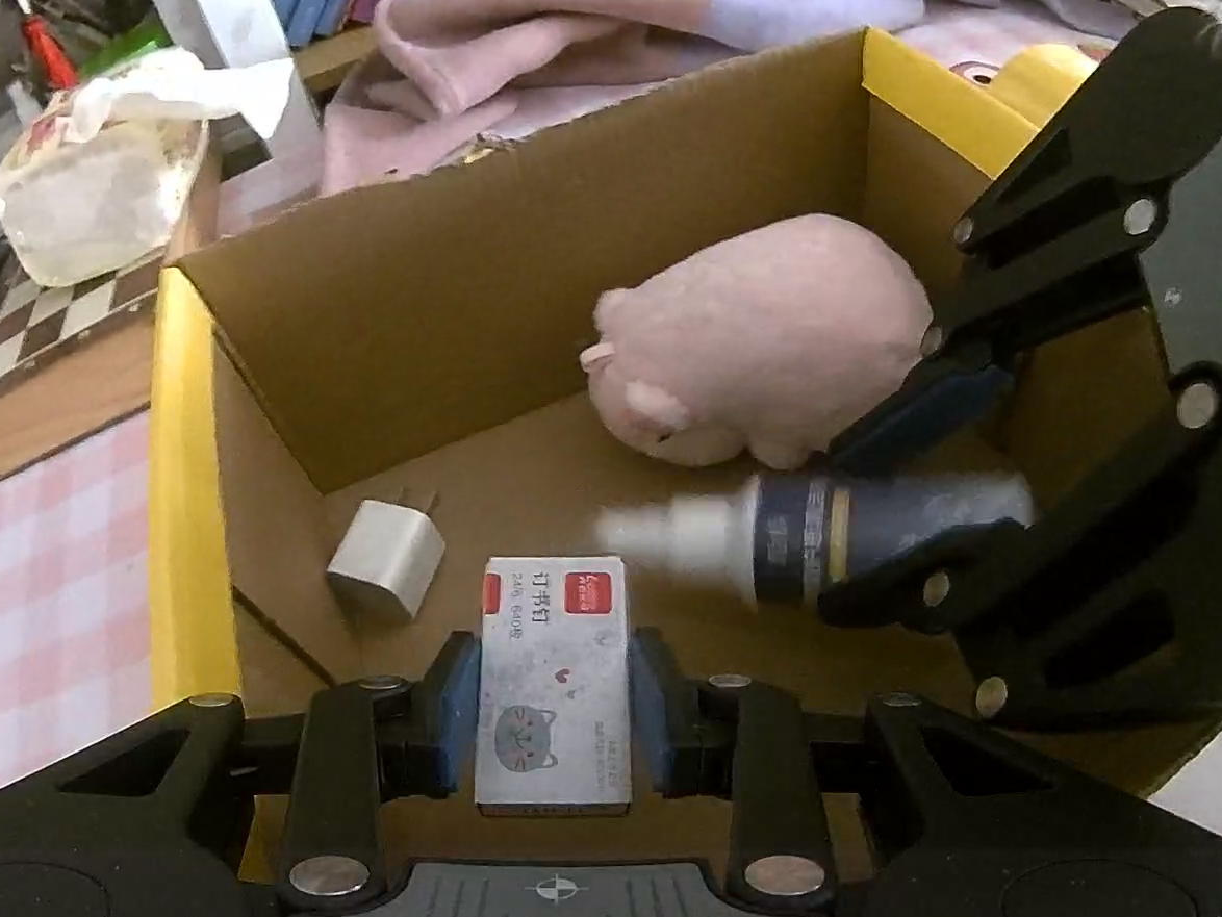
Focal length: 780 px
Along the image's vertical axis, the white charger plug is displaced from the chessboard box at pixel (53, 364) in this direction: down.
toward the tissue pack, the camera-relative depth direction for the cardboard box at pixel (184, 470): farther
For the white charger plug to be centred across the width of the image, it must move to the right.
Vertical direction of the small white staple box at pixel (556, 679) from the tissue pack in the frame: down
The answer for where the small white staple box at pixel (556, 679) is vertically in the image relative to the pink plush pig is down.
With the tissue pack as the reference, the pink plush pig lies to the right in the picture.
